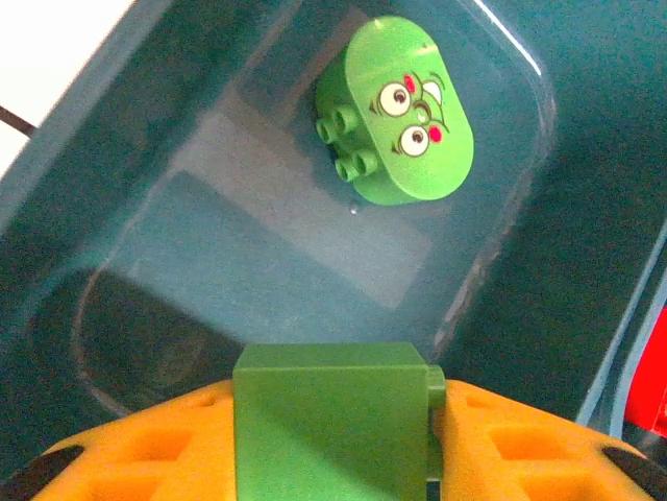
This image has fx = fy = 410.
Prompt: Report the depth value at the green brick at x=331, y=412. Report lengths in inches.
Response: Approximately 3.1 inches.

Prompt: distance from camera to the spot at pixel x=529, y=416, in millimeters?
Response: Approximately 74 millimeters.

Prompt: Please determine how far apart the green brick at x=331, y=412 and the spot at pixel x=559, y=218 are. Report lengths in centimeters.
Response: Approximately 14.4 centimeters.

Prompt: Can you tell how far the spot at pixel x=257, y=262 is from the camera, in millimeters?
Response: Approximately 155 millimeters.

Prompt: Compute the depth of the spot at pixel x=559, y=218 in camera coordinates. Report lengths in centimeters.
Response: Approximately 17.5 centimeters.

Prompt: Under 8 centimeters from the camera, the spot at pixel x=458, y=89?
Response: No.

